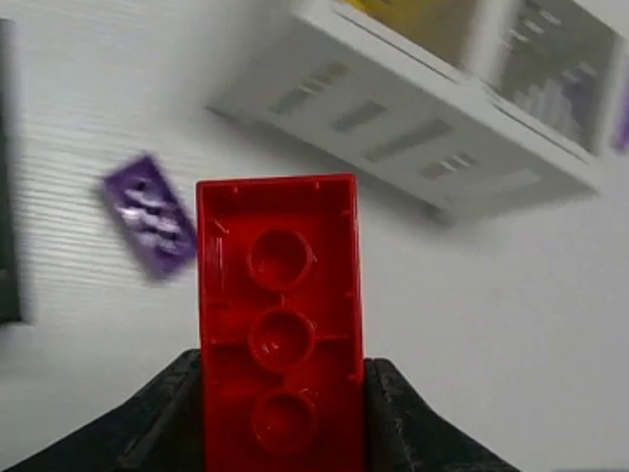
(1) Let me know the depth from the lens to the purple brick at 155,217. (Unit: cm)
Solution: 36.8 centimeters
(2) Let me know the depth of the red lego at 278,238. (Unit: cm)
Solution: 14.0 centimeters
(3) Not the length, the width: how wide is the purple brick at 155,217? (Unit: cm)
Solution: 3.5 centimeters
